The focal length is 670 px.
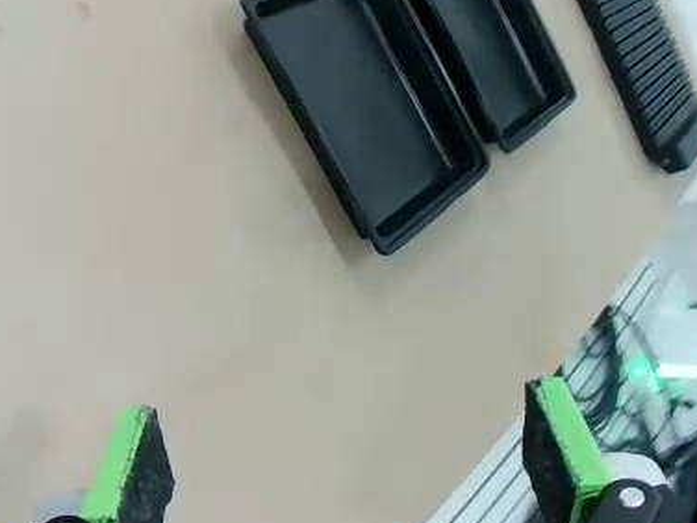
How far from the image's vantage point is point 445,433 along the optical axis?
0.478 meters

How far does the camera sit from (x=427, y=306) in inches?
19.04

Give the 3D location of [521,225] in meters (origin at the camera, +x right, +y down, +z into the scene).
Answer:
(0.149, -0.030, 0.561)

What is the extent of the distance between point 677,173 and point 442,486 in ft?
1.749

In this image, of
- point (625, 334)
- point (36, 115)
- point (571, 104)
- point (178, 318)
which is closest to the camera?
point (36, 115)

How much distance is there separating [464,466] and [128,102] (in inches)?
13.75

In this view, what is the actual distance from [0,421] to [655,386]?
0.863 metres

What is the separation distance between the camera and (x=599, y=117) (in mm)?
665

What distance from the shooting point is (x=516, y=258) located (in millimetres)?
551

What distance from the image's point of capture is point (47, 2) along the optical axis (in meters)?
0.338

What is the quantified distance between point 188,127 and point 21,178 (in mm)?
107

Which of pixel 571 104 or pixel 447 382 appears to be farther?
pixel 571 104

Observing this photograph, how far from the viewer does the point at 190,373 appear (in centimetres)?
36.9

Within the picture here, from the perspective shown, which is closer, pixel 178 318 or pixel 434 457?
pixel 178 318

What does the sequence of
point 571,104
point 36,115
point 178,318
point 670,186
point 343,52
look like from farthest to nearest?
point 670,186 > point 571,104 > point 343,52 > point 178,318 > point 36,115

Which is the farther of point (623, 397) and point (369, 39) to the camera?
point (623, 397)

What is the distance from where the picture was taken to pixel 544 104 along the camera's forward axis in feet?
1.939

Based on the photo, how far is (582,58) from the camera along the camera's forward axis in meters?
0.665

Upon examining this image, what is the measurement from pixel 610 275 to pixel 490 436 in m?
0.238

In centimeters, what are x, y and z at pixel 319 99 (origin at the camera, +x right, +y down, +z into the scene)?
(-2.0, -11.0, 44.4)

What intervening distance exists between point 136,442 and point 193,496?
258 mm

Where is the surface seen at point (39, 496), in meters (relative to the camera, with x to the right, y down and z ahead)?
(-0.159, 0.124, 0.307)

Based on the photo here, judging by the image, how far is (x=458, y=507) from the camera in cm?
67.9
